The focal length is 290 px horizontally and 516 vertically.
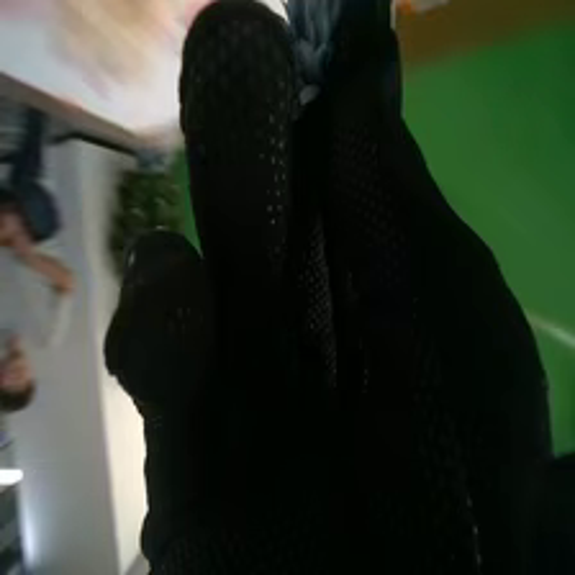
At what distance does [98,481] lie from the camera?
277.0 cm

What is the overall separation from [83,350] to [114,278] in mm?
469

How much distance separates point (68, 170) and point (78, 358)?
99.1cm

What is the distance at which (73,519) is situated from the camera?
110.96 inches

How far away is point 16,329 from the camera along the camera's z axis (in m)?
2.036

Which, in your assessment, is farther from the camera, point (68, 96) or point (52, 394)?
point (52, 394)

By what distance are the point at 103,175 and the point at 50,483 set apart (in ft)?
5.877

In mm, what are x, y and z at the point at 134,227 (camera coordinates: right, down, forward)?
(-1640, -347, 3045)

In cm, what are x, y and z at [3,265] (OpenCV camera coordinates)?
(-193.3, -7.6, 194.5)

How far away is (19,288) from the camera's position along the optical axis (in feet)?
6.637

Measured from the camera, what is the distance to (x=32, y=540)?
2.887m

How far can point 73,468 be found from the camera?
279.4 centimetres

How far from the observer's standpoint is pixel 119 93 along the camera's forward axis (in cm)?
27.8

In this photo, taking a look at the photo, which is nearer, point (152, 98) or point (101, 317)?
point (152, 98)

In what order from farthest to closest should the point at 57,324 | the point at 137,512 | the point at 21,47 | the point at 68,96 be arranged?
the point at 137,512, the point at 57,324, the point at 68,96, the point at 21,47

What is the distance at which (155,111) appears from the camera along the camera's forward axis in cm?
32.0

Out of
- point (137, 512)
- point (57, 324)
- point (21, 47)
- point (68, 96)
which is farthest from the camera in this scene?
point (137, 512)

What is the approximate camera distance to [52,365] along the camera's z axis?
2771 mm

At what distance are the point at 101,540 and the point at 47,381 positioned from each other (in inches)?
39.91

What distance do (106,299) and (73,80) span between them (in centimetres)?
305.8

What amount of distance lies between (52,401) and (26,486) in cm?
59.4

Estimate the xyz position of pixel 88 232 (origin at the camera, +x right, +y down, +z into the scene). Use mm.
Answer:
(-1896, -282, 2704)
